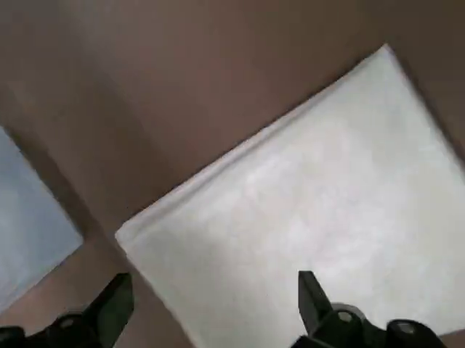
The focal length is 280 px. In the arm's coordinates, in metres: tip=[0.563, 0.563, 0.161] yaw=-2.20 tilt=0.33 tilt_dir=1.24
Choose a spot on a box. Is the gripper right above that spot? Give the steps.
Box: pixel (28, 225)
Where the gripper would land: (270, 198)
Error right in the image: about -0.349 m
Error up in the image: about -0.069 m
Image right, in the arm's axes = (cos(yaw), sin(yaw)) = (cos(-2.20), sin(-2.20)) = (-0.589, -0.808)
Image up, in the arm's axes = (-sin(yaw), cos(yaw)) = (0.808, -0.589)
Move = error right * image right + error up * image up = -0.349 * (-0.589, -0.808) + (-0.069) * (0.808, -0.589) = (0.150, 0.323) m
New position = tip + move = (0.563, 0.563) + (0.150, 0.323) = (0.713, 0.886) m
Length of the move = sqrt(0.150^2 + 0.323^2) = 0.356 m
Lined up (within 0.02 m)? 0.356 >= 0.02, so no
